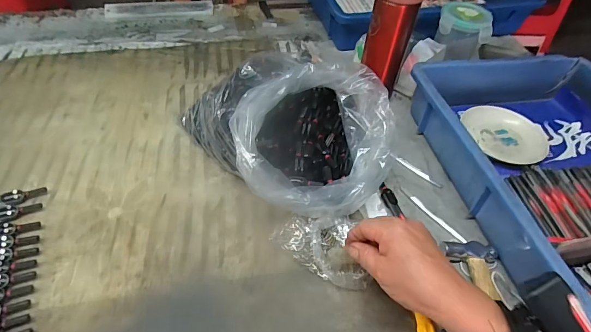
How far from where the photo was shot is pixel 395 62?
0.530 metres

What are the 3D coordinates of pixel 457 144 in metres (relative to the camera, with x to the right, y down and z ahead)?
(0.196, -0.026, 0.439)

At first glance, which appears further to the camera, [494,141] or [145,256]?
[494,141]

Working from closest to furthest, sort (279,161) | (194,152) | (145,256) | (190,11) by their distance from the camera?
1. (145,256)
2. (279,161)
3. (194,152)
4. (190,11)

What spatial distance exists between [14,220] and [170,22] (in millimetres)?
448

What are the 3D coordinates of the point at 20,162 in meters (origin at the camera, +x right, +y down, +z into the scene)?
(-0.335, -0.004, 0.444)

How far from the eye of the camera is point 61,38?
619 millimetres

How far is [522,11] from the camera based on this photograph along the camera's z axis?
71.4 centimetres

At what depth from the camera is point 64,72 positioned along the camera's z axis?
563mm

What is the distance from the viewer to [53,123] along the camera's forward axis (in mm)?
493

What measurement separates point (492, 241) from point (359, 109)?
21.4cm

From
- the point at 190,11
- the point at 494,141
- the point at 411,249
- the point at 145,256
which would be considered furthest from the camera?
the point at 190,11

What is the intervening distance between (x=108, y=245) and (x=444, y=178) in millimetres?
410

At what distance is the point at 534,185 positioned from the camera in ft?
1.464

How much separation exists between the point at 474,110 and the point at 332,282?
1.152 feet

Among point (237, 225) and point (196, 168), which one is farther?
point (196, 168)

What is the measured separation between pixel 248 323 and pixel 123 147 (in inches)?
11.11

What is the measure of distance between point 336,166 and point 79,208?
0.968 feet

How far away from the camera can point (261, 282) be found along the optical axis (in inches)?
14.42

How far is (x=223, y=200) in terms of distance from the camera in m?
0.431

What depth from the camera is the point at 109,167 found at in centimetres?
45.0

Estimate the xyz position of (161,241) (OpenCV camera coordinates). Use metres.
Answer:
(-0.143, 0.081, 0.389)

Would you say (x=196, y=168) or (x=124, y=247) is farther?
(x=196, y=168)
